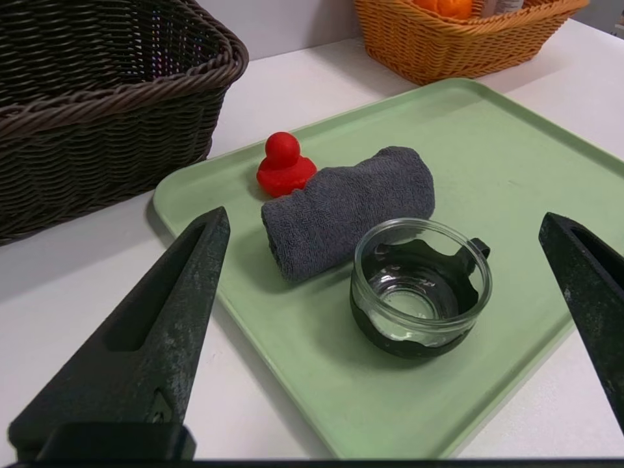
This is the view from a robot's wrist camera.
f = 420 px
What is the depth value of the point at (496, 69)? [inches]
20.3 inches.

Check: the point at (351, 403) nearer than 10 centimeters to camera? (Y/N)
N.

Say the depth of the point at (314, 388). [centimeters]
22.6 centimeters.

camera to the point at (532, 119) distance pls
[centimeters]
43.0 centimeters.

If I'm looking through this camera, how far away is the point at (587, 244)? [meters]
0.099 meters.

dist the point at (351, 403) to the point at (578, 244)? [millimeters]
157 millimeters.

